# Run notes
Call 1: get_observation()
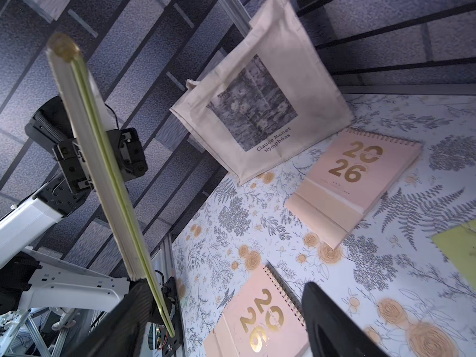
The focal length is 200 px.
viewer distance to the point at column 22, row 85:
48.5 centimeters.
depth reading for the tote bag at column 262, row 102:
49.1 centimeters.
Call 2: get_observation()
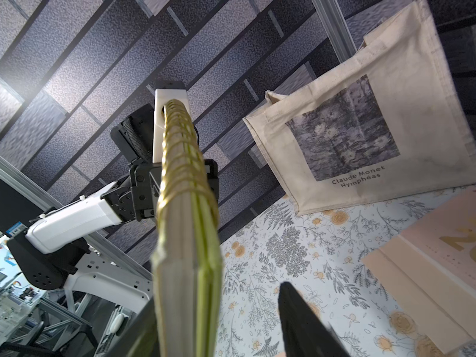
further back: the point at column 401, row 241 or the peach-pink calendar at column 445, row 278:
The point at column 401, row 241.
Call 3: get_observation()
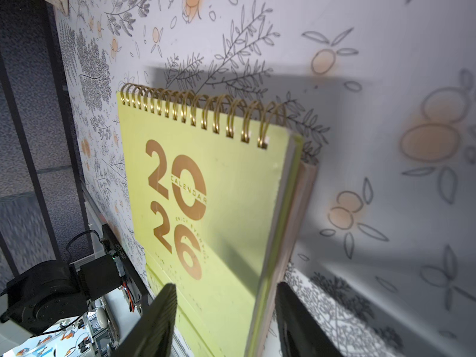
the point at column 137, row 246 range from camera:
28.7 centimeters.
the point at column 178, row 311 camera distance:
17.5 centimeters.
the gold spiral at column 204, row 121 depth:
8.9 centimeters.
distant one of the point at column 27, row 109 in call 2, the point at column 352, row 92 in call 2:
The point at column 27, row 109 in call 2.
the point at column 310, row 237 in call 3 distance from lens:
10.0 centimeters.
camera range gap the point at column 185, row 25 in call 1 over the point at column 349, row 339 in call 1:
52.8 centimeters.
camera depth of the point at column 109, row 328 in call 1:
6.3 centimeters.
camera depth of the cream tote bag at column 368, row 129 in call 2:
41.5 centimeters.
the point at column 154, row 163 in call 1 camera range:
69.7 centimeters.
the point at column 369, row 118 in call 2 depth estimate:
40.6 centimeters.
